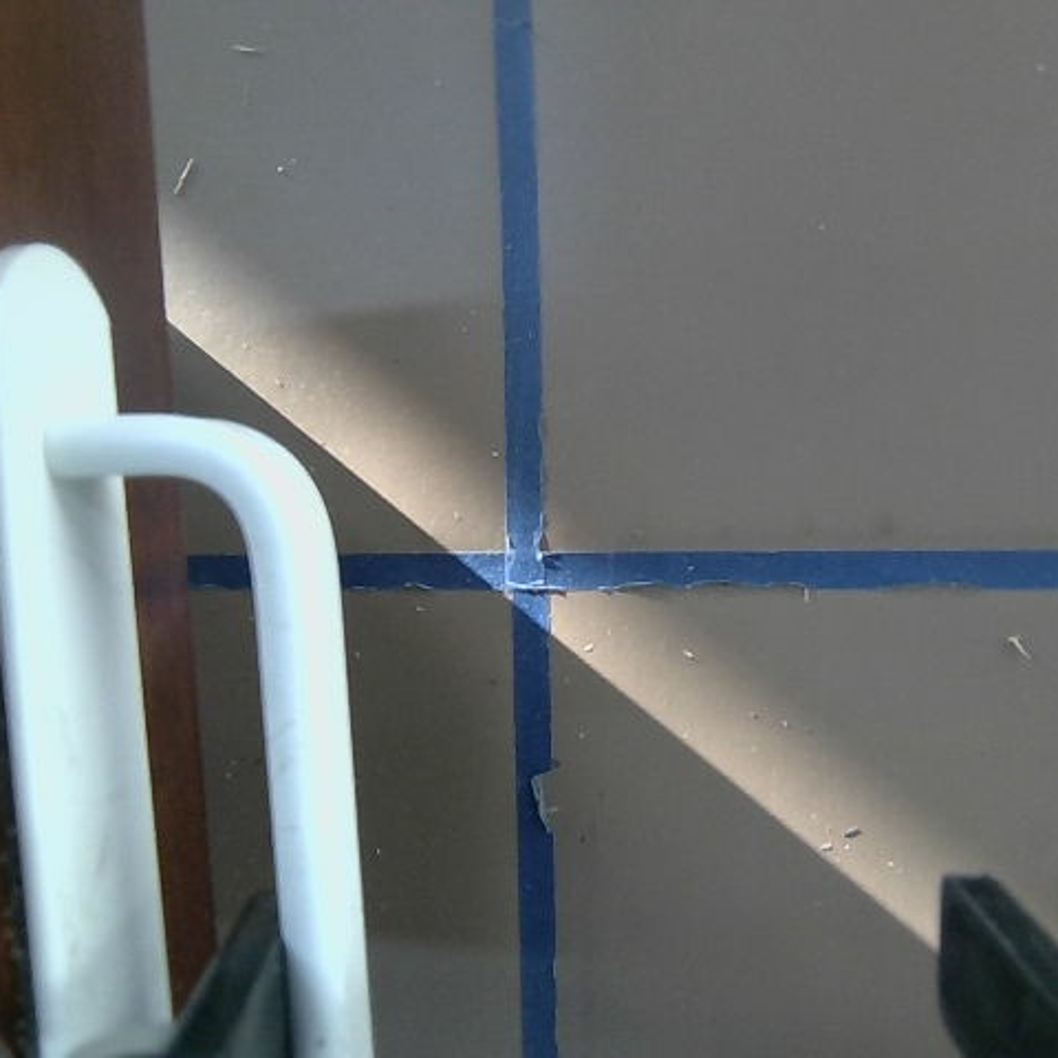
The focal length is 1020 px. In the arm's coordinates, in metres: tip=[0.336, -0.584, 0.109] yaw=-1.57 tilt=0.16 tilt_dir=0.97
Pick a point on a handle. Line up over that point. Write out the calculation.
Handle: at (58, 439)
Spot straight below the gripper: (648, 747)
Offset right in the image ≈ -0.063 m
Offset up in the image ≈ 0.071 m
Image right, in the arm's axes = (cos(yaw), sin(yaw)) = (cos(-1.57), sin(-1.57)) = (0.001, -1.000)
Image up, in the arm's axes = (-sin(yaw), cos(yaw)) = (1.000, 0.001)
Move = offset right * image right + offset up * image up = -0.063 * (0.001, -1.000) + 0.071 * (1.000, 0.001) = (0.071, 0.063) m
Goal = tip + move = (0.336, -0.584) + (0.071, 0.063) = (0.407, -0.521) m
Distance to move = sqrt(0.071^2 + 0.063^2) = 0.095 m
Lined up to begin with (within 0.02 m)? 0.095 >= 0.02, so no
